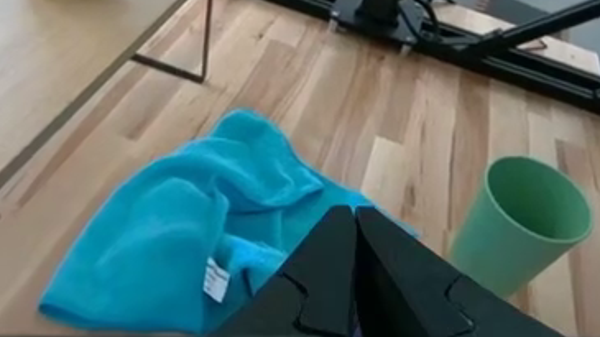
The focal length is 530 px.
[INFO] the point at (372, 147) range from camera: 589 mm
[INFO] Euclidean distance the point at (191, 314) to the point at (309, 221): 140 mm
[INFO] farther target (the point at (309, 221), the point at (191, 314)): the point at (309, 221)
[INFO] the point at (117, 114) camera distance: 542 mm
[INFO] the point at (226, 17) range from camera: 703 mm
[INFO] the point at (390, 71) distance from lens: 698 mm
